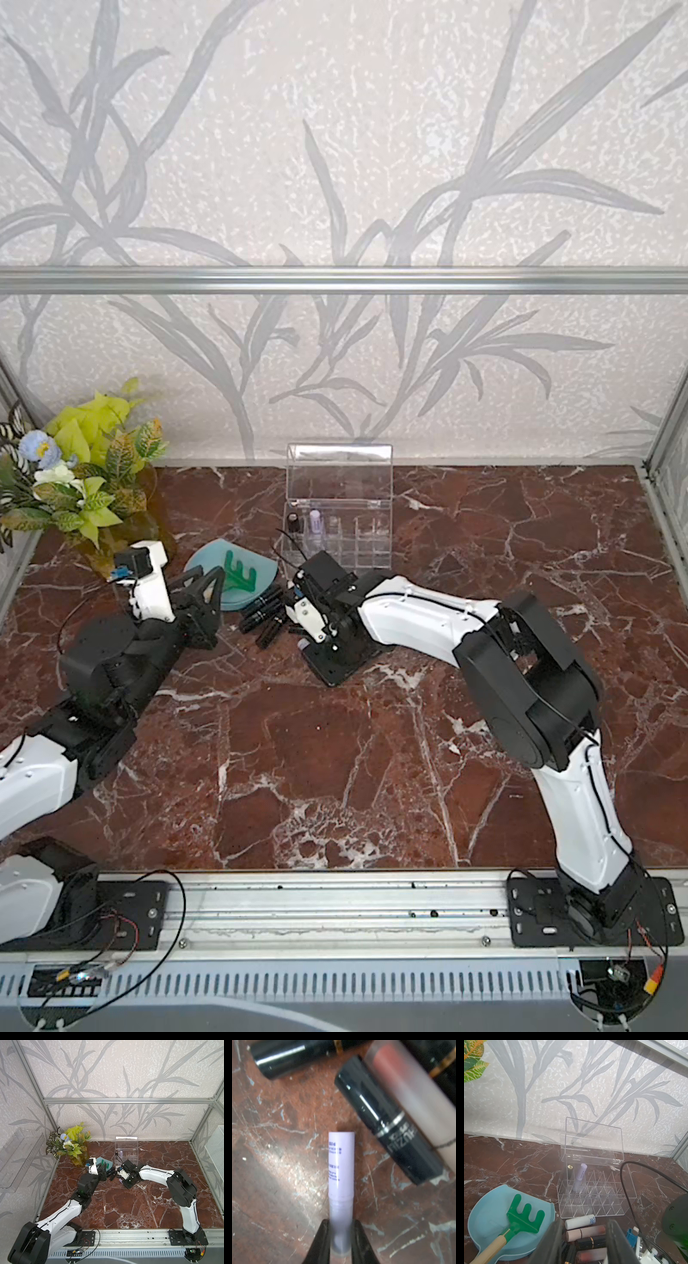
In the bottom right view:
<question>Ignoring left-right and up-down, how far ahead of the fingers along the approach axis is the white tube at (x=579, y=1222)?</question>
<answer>6.0 in.</answer>
